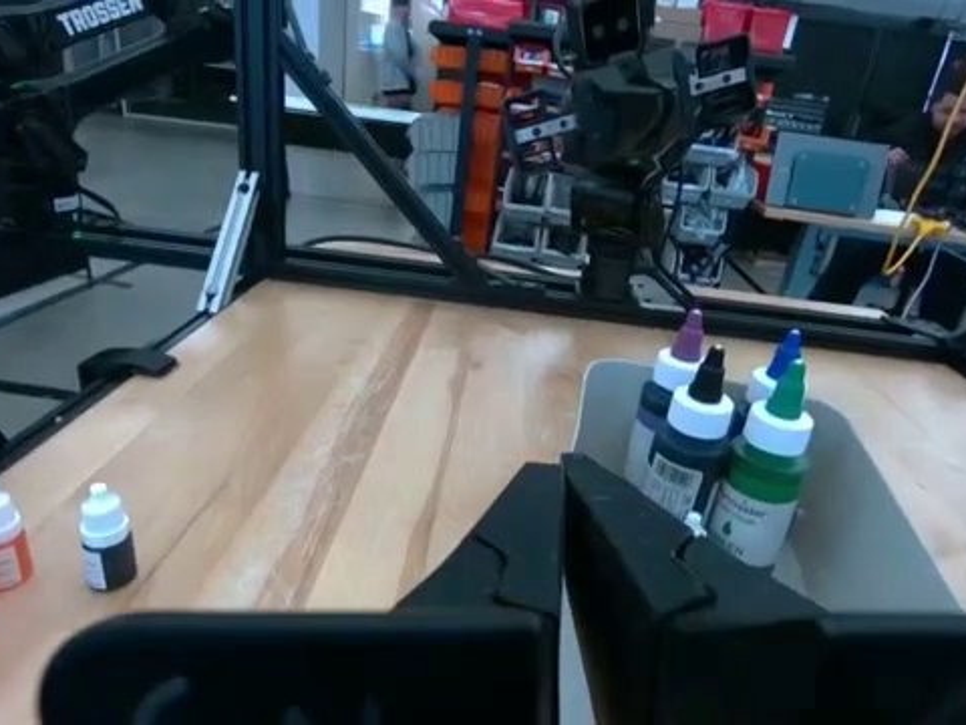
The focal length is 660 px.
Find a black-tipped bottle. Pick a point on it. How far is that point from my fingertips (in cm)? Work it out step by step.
Where the fingertips would meet: at (560, 477), depth ≈ 10.9 cm
Black-tipped bottle: at (691, 442), depth ≈ 29.5 cm
Ahead = object depth − fingertip depth = 29.5 − 10.9 = 18.6 cm
Right of the fingertips ≈ 7.7 cm
Down from the fingertips ≈ 1.6 cm
Total distance = √(ahead² + right² + down²) = √(18.6² + 7.7² + 1.6²) = 20.2 cm
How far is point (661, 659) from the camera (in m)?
0.061
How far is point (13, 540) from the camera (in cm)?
27.0
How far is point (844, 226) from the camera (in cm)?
220.3
